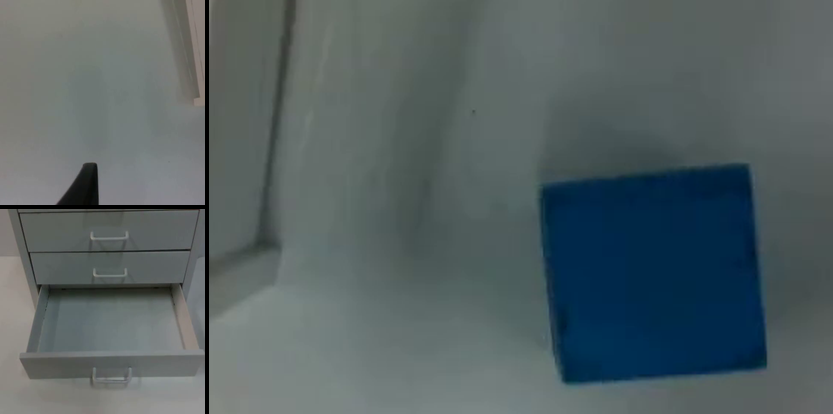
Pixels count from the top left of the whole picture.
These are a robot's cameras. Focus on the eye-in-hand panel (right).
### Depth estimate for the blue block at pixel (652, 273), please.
Roughly 21.2 centimeters.

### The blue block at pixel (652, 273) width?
Roughly 4.9 centimeters.

